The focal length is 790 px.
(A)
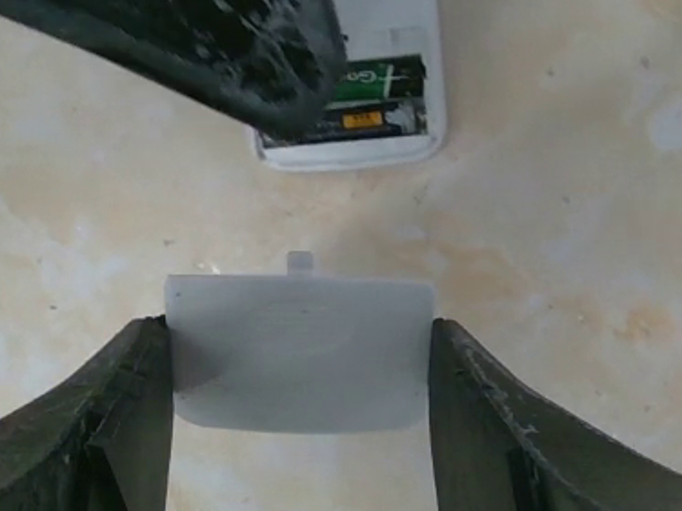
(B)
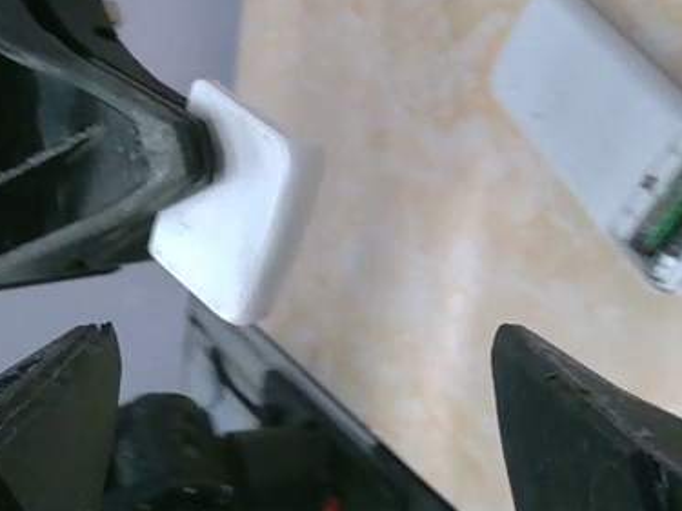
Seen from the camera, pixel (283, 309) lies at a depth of 594 mm.
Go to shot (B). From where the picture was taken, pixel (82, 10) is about 224 mm away.
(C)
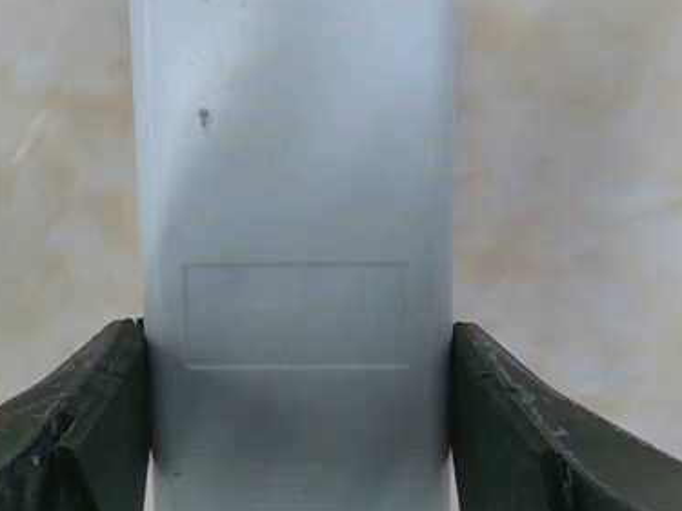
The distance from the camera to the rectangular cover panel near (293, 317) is 130 mm.
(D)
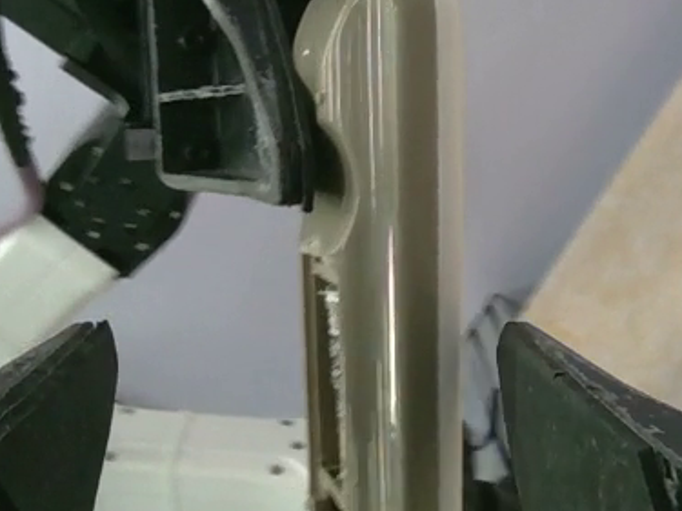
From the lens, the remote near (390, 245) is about 140 mm away.
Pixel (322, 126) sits 150 mm from the camera.
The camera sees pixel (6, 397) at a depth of 102 mm.
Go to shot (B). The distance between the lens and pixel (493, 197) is 373 mm.
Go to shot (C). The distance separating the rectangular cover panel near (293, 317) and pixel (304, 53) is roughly 43 mm.
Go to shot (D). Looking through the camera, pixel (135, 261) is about 355 mm away.
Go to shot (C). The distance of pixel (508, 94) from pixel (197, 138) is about 131 mm.
